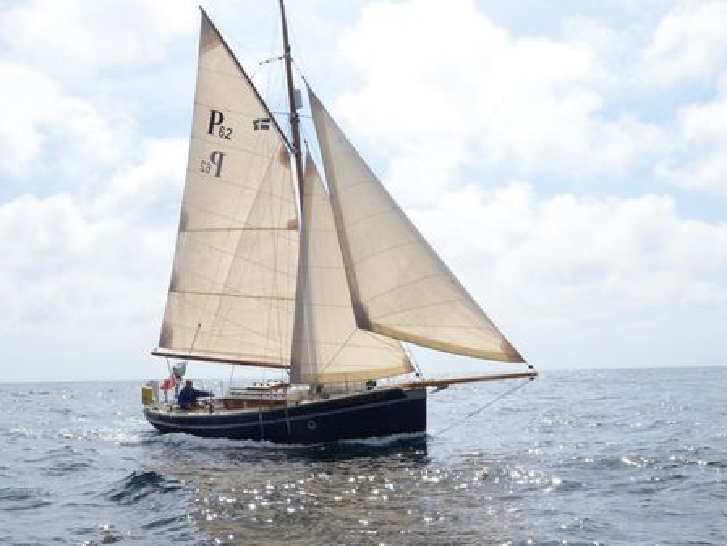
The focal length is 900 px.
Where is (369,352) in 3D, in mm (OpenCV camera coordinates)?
(227, 2760, 31165)

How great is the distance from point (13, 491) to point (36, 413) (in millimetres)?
49130

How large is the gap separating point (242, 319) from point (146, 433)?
11318mm

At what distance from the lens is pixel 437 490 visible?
22.6 metres

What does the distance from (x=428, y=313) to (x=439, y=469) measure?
480cm

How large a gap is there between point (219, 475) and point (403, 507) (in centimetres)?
784

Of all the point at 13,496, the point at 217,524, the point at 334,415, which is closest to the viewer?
the point at 217,524

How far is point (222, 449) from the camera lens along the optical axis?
32.7m

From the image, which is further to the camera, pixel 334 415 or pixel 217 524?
pixel 334 415

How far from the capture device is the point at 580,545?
16537 mm

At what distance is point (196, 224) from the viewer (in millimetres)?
35821

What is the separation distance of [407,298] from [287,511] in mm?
9658

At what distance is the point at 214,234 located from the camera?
116 ft

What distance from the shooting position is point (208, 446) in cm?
3398

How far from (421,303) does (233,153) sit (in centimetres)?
1143

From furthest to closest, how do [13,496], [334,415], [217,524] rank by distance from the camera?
[334,415] > [13,496] > [217,524]

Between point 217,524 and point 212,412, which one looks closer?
point 217,524

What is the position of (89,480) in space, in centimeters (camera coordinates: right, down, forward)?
(-825, 626, 2731)

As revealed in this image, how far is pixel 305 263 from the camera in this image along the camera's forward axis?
104 feet

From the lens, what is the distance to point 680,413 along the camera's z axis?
46774 mm

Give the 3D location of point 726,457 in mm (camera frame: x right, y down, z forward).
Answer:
(11120, 5662, 27130)

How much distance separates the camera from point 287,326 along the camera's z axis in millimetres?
35112
